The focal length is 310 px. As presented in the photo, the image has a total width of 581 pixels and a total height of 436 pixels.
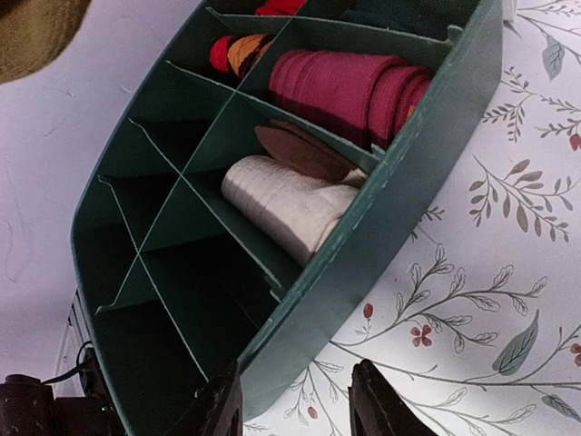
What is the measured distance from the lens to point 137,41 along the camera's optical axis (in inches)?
12.66

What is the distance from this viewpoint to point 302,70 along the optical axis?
158mm

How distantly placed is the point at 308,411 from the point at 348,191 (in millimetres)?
133

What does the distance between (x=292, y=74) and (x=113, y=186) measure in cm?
18.0

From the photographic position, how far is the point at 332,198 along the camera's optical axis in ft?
0.45

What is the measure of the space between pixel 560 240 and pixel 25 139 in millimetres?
504

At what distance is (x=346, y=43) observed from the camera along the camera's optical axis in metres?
0.16

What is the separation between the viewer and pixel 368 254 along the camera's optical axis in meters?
0.13

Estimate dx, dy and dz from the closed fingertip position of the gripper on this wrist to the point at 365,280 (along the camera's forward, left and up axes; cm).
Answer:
(5.3, -3.4, 2.1)

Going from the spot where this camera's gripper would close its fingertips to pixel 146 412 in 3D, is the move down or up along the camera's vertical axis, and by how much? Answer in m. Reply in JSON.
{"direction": "down", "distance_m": 0.059}

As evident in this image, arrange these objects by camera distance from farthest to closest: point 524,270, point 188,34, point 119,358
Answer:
point 188,34, point 119,358, point 524,270

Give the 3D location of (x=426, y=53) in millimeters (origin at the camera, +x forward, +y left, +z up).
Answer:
(122, -63, 76)

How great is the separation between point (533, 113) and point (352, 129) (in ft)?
0.36

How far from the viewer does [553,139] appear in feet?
0.41

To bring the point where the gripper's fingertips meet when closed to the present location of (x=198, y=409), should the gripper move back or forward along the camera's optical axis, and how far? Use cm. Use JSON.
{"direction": "back", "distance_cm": 2.9}

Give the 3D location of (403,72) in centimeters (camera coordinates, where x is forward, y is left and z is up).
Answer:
(12.4, -5.0, 6.5)

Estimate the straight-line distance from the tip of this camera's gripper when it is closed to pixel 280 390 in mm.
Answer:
87

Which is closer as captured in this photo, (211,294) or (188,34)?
(211,294)

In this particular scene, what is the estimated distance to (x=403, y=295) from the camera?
0.15 metres

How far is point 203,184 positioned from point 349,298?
105 millimetres

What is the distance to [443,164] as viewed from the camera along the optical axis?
136mm

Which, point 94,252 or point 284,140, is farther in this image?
point 94,252

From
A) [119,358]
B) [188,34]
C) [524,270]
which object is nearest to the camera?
[524,270]

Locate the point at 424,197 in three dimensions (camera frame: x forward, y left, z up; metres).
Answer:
(0.140, -0.064, 0.009)

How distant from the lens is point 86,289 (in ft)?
0.64

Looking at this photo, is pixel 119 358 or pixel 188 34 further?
pixel 188 34

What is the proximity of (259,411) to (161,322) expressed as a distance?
0.09 metres
